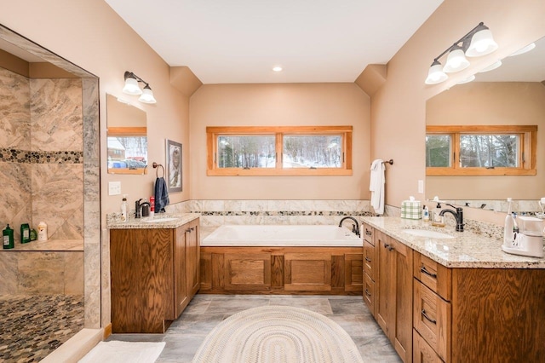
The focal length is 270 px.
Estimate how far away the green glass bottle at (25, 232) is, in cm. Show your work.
Endpoints: (25, 223), (25, 243)
Actual size ≈ 22.0 cm
Size in the image = 243 - 223 = 20 px
Depth = focal length × actual size / size in the image = 270 × 22.0 / 20 = 297.0 cm
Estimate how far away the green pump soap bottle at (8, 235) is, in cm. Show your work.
Endpoints: (7, 223), (8, 249)
Actual size ≈ 26.2 cm
Size in the image = √((8 - 7)² + (249 - 223)²) = 26 px
Depth = focal length × actual size / size in the image = 270 × 26.2 / 26 = 272.1 cm
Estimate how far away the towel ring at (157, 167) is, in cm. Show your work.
Endpoints: (156, 162), (162, 177)
Actual size ≈ 18.2 cm
Size in the image = √((162 - 156)² + (177 - 162)²) = 16 px
Depth = focal length × actual size / size in the image = 270 × 18.2 / 16 = 307.1 cm
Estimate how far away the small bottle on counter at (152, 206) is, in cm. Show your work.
Endpoints: (152, 195), (152, 214)
Actual size ≈ 19.7 cm
Size in the image = 214 - 195 = 19 px
Depth = focal length × actual size / size in the image = 270 × 19.7 / 19 = 279.9 cm
